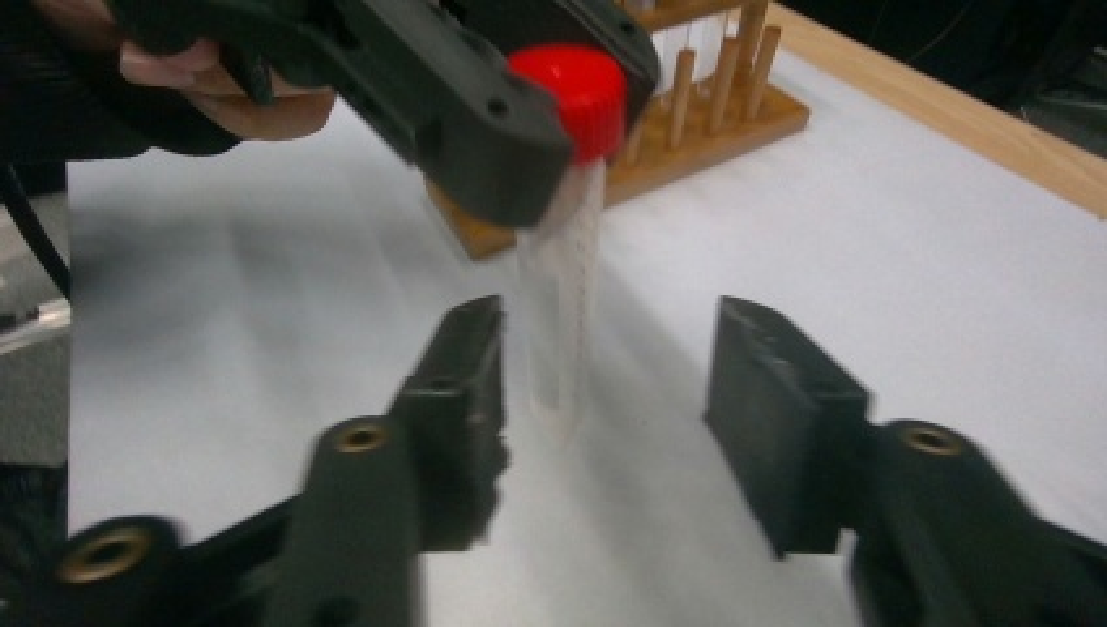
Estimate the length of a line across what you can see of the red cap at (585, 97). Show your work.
Physical size ≈ 2.0 cm
Endpoints: (549, 44), (617, 143)
Size in the image = √((617 - 549)² + (143 - 44)²) = 120 px
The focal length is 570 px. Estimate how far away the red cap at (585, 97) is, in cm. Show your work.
Depth = focal length · physical size / size in the image = 570 · 2.0 / 120 = 9.5 cm
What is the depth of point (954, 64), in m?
1.291
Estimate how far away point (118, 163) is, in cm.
36.5
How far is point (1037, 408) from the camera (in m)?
0.235
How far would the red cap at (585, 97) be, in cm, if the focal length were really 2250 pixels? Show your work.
Depth = focal length · physical size / size in the image = 2250 · 2.0 / 120 = 37.5 cm
